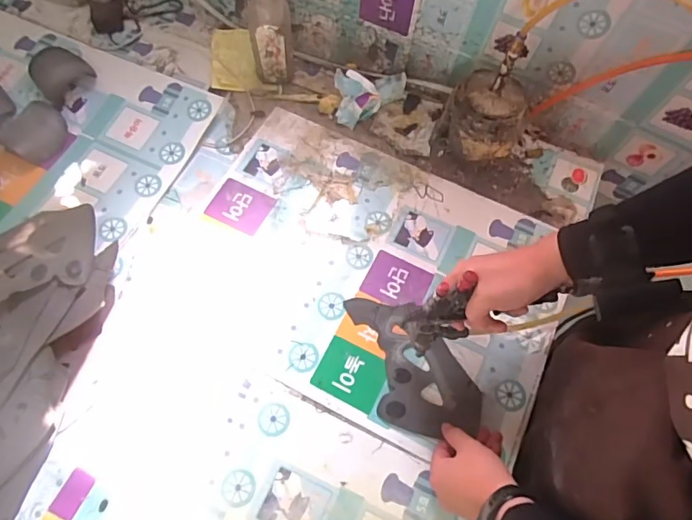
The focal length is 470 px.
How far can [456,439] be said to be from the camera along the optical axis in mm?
539

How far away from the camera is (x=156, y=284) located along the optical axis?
0.661m

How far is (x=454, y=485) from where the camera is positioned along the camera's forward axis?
19.71 inches

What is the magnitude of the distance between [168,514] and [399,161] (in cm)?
57.9

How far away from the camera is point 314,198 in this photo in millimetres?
721

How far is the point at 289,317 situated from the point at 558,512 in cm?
37.7

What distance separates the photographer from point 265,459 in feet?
1.860

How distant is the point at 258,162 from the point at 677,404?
0.629 meters

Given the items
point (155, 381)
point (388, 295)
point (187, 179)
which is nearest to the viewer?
point (155, 381)

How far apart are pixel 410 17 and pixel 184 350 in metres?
0.601

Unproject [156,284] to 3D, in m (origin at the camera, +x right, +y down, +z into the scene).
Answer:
(-0.266, 0.034, 0.661)

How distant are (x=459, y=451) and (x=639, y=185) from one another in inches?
22.71

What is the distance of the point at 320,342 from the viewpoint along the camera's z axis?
630 millimetres

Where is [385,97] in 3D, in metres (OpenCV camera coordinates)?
(0.066, -0.276, 0.797)

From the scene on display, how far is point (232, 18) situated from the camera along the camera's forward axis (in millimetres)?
871

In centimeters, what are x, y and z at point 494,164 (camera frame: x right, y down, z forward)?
(23.4, -15.0, 74.0)

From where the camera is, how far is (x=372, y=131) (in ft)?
2.550

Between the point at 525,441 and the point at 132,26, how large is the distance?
0.963 m

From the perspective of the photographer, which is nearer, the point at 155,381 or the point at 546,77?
the point at 155,381

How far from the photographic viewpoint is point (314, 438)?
0.578 m

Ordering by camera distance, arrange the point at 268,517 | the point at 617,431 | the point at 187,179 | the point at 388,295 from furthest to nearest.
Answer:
the point at 187,179, the point at 388,295, the point at 268,517, the point at 617,431

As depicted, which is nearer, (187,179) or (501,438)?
(501,438)
